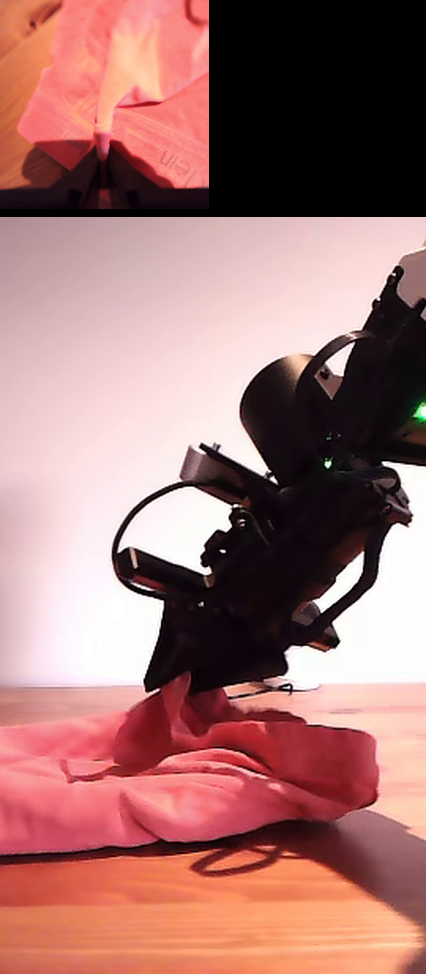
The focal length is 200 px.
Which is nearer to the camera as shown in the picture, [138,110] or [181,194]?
[181,194]

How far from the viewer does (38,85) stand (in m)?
0.164

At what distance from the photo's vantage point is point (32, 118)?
0.161 m

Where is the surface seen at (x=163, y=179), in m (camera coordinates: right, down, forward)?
(0.039, 0.051, 0.133)

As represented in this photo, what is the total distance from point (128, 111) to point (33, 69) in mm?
94

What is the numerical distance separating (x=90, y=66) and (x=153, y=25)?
54 mm

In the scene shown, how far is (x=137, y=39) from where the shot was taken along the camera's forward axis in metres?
0.144

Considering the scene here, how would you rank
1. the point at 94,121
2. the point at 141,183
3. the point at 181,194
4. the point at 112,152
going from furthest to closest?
the point at 94,121 > the point at 112,152 > the point at 141,183 > the point at 181,194

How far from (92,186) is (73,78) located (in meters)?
0.091

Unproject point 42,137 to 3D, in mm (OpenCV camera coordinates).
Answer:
(-50, 27, 158)

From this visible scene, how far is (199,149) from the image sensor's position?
131 millimetres

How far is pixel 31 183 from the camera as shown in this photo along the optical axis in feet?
0.524

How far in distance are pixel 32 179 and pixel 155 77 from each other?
0.126 m

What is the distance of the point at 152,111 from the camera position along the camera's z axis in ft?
0.456

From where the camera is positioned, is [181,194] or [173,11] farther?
[173,11]

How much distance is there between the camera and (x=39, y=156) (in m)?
0.161

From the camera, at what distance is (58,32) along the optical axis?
169 mm

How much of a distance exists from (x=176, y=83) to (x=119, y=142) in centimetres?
5.7

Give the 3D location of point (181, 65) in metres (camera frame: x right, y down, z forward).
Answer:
(0.052, -0.026, 0.137)

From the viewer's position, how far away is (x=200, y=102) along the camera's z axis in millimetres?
135

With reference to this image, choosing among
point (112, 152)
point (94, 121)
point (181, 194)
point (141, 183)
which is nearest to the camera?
point (181, 194)

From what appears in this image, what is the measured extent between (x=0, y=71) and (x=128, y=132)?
13.3 centimetres

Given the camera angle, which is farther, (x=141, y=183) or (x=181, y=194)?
(x=141, y=183)
